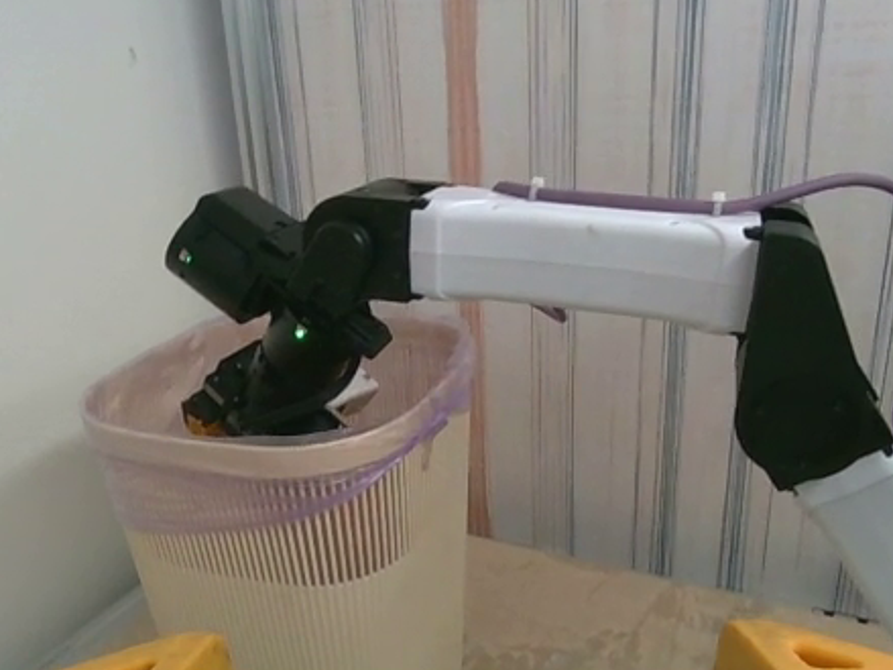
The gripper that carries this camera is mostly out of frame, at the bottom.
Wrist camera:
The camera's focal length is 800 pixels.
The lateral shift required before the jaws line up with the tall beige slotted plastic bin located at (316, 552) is 9 cm to the left.
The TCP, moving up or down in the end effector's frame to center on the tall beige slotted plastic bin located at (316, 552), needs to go 24 cm down.
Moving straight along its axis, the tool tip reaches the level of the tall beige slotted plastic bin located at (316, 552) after 32 cm.
